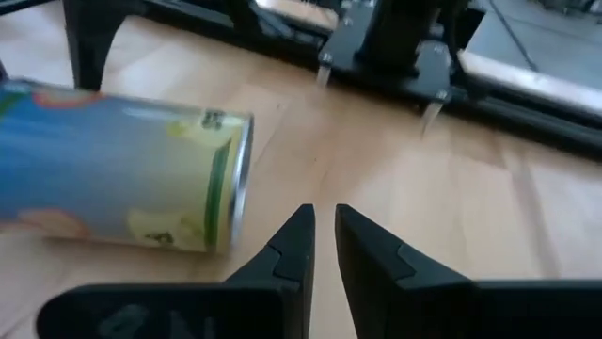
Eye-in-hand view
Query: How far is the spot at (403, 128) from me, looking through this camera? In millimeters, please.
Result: Looks like 265 millimeters.
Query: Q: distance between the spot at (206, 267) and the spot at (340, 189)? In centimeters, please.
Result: Estimated: 9.6 centimeters.
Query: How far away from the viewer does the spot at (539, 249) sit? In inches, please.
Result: That's 7.7 inches.
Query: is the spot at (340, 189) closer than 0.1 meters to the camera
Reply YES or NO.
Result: NO
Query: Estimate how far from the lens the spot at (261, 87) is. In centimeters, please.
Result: Somewhere near 27.1 centimeters.
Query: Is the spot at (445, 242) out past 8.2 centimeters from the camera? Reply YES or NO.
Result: YES
